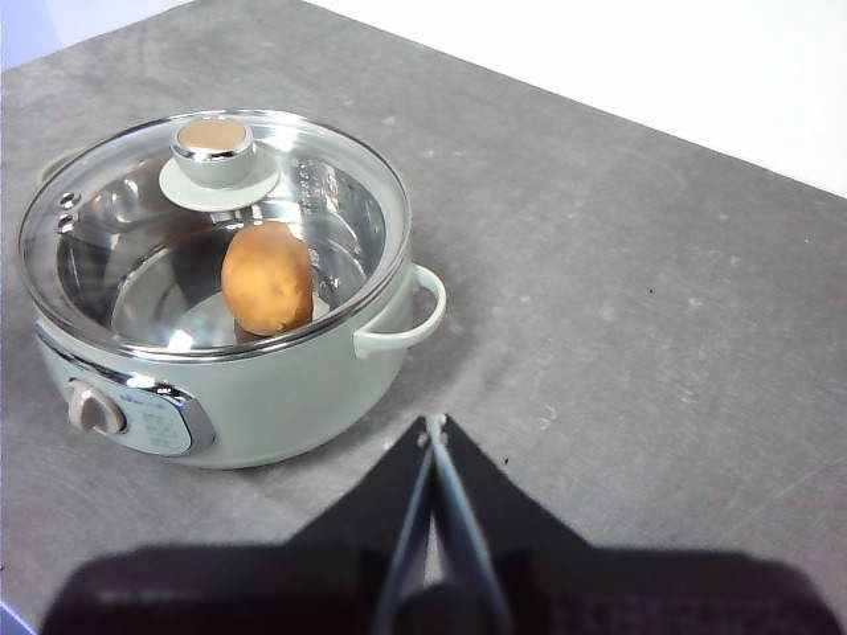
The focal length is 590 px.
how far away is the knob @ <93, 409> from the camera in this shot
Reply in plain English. About 34.2 centimeters from the camera.
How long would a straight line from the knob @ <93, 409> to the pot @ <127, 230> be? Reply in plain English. 15.5 centimeters
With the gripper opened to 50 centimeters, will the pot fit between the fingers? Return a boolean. True
